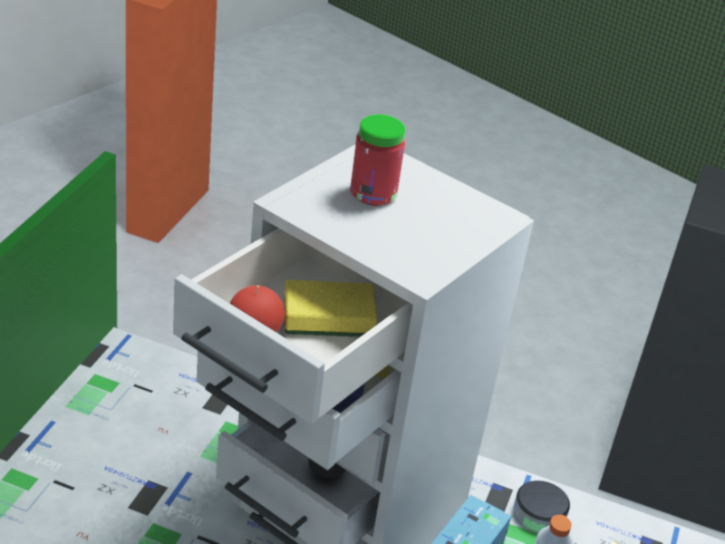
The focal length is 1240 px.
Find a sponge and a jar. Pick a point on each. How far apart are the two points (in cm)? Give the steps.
Sponge: at (329, 308), depth ≈ 152.2 cm
Jar: at (378, 160), depth ≈ 153.4 cm
Offset across the image ≈ 19.3 cm
Depth offset = 153.4 - 152.2 = 1.2 cm
Straight-line distance = √(offset across the image² + depth offset²) = √(19.3² + 1.2²) = 19.3 cm
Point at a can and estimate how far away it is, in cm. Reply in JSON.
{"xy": [539, 504], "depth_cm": 190.7}
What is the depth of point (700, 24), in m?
4.300
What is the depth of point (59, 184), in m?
4.111
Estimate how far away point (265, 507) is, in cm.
170.6
